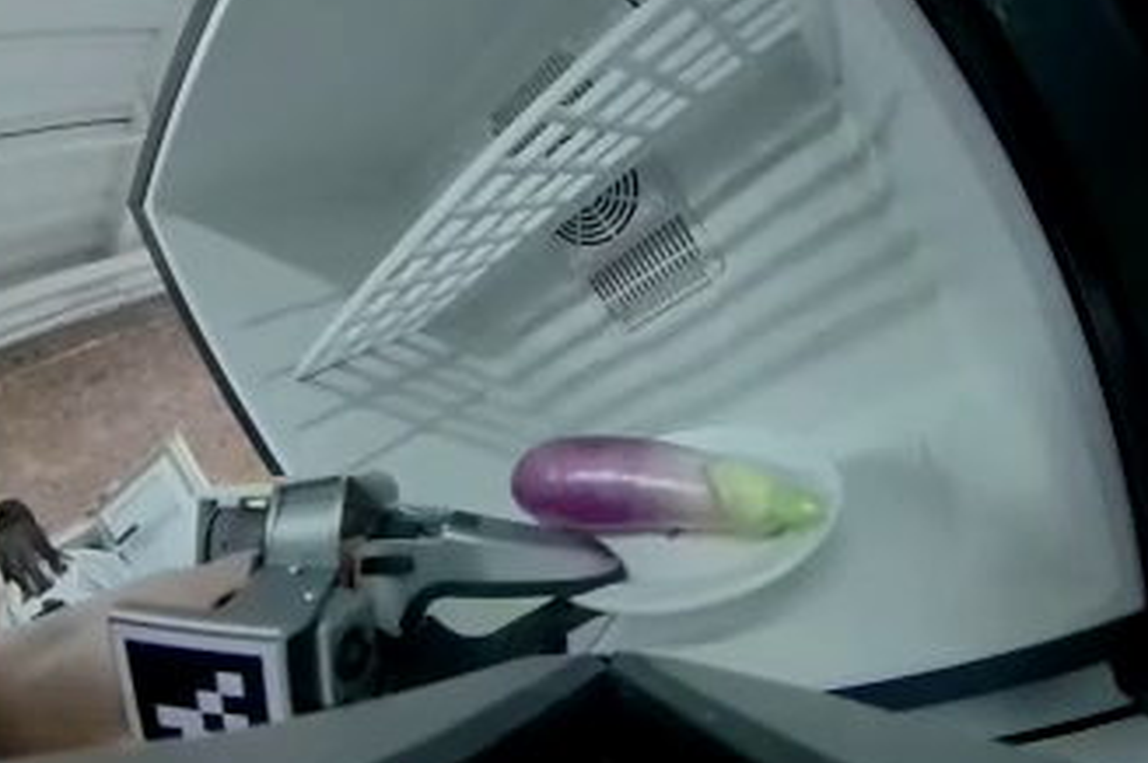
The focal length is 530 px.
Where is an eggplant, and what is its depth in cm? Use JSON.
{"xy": [589, 484], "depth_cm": 25.0}
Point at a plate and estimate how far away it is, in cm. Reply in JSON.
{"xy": [680, 572], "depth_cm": 23.1}
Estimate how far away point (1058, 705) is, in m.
0.164
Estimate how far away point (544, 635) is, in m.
0.227
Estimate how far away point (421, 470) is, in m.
0.386
